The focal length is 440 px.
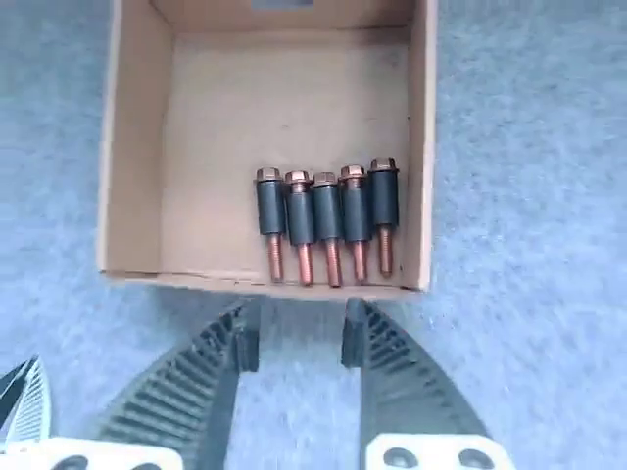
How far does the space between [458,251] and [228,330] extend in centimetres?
21.6

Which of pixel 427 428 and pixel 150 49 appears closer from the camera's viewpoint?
pixel 427 428

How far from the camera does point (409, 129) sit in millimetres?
304

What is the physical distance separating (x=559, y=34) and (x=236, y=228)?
0.839 ft

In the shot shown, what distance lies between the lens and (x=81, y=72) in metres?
0.357

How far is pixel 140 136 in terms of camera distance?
29.5cm

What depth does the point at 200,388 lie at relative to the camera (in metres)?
0.092

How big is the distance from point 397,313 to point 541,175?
0.426 feet

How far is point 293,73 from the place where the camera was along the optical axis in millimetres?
323

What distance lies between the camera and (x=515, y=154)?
292 millimetres

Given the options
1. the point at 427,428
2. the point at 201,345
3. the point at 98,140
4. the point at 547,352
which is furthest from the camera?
the point at 98,140

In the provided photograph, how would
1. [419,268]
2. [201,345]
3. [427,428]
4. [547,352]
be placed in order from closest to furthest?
[427,428] → [201,345] → [419,268] → [547,352]

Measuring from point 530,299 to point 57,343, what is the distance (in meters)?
0.338

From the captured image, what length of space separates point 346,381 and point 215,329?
20.6 centimetres

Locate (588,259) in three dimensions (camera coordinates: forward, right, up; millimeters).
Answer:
(280, 168, -16)

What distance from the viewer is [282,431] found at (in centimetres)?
30.2

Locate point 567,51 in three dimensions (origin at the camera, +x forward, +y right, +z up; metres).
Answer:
(0.293, 0.163, 0.122)

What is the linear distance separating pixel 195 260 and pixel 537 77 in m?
0.266

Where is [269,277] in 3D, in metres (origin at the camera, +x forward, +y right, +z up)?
(0.310, -0.036, -0.030)

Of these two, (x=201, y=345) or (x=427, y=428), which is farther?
(x=201, y=345)

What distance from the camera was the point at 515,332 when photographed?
28.5cm

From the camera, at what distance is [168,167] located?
0.327 metres
